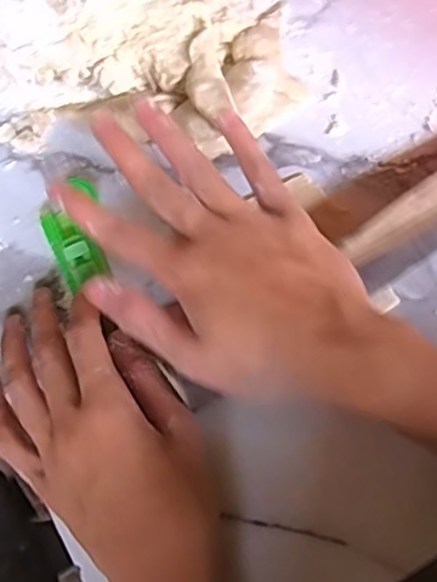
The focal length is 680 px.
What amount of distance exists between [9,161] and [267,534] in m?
0.266

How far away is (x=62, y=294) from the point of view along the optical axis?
0.390 m

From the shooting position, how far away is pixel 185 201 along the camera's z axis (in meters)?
0.347

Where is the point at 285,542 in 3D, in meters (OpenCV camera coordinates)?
(0.034, 0.130, 0.355)

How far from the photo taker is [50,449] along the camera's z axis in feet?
1.080

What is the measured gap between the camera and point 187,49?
0.415 meters

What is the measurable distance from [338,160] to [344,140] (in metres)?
0.015

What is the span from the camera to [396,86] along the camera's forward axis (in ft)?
1.433

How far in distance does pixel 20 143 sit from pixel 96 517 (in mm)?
231

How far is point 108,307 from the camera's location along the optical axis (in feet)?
1.104

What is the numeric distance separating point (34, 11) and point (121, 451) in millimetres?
270

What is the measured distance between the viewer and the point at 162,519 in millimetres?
312

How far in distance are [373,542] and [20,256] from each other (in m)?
0.252

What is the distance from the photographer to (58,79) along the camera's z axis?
1.389ft

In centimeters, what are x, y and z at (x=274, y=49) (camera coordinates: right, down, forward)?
(3.5, -15.3, 42.7)

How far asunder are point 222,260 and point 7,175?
0.551 feet

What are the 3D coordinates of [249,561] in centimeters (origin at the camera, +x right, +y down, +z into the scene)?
(1.5, 13.9, 35.2)

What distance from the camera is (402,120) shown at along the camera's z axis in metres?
0.429
